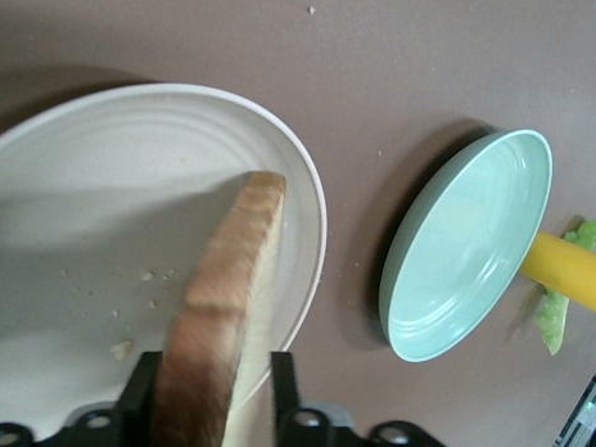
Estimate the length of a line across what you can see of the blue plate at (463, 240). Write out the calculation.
Physical size: about 19.2 cm
Edges: (392, 346), (534, 132)
Apparent size = sqrt((534 - 392)^2 + (346 - 132)^2) = 257 px
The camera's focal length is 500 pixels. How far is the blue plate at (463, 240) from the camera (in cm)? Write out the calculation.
Depth = focal length * physical size / apparent size = 500 * 19.2 / 257 = 37.4 cm
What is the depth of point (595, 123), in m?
0.500
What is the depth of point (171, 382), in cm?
13.2
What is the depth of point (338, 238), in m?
0.316
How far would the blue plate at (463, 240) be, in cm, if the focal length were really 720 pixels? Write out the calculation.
Depth = focal length * physical size / apparent size = 720 * 19.2 / 257 = 53.8 cm
